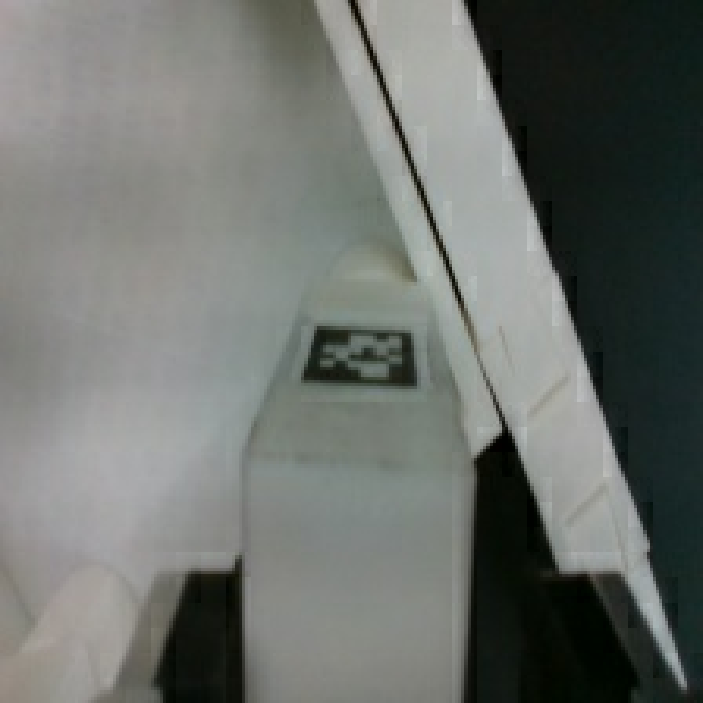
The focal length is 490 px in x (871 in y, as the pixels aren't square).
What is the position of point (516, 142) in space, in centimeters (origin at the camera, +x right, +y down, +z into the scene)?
(4.6, -3.3, 14.5)

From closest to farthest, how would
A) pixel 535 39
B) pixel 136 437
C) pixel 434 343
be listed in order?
1. pixel 434 343
2. pixel 535 39
3. pixel 136 437

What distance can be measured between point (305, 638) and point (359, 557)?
0.044 ft

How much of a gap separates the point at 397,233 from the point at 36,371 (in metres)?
0.120

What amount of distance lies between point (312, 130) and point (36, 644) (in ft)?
0.393

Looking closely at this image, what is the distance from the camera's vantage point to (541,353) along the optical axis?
4.90 inches

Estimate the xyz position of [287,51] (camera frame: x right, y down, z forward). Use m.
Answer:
(-0.020, -0.048, 0.143)

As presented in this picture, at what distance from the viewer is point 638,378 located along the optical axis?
15.3cm

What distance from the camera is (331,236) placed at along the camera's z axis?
5.93 inches

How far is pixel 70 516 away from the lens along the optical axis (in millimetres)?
170

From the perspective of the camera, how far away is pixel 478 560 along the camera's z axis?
0.164 meters

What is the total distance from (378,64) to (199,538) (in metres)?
0.108

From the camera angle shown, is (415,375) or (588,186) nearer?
(415,375)

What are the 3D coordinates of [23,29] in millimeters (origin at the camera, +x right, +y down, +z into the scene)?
(-98, -53, 146)

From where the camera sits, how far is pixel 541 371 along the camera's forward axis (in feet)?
0.411

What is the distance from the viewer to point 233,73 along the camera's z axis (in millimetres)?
145

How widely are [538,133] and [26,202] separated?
15.6cm

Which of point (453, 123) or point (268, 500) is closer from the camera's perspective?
point (268, 500)

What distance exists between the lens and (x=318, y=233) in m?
0.151

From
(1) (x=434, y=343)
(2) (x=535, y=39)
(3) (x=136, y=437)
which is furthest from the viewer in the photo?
(3) (x=136, y=437)

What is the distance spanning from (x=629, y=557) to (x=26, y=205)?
0.606 ft

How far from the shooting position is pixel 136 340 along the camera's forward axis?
159mm

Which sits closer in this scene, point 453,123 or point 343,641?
point 343,641
